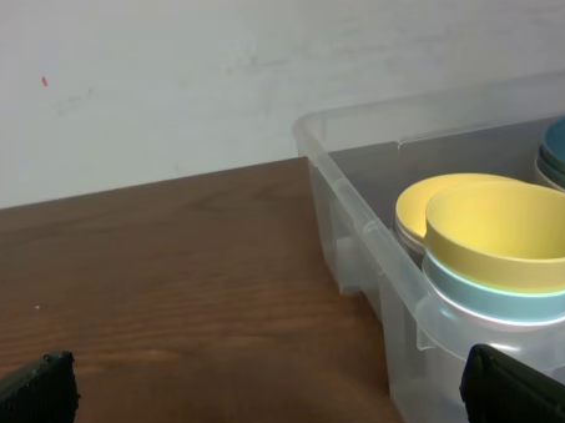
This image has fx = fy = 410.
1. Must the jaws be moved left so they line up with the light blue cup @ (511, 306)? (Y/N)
N.
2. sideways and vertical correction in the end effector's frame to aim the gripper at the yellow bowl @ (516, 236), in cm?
The in-plane displacement from the gripper axis to the yellow bowl @ (516, 236) amounts to 13.4 cm to the right and 2.5 cm down.
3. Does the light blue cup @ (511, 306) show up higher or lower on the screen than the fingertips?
The light blue cup @ (511, 306) is higher in the shot.
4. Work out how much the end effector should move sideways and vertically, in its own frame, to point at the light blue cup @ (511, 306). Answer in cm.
It's 11.3 cm to the right and 3.9 cm down.
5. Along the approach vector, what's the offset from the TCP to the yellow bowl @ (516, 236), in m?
That'd be 0.116 m.
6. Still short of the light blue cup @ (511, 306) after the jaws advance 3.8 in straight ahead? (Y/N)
N.
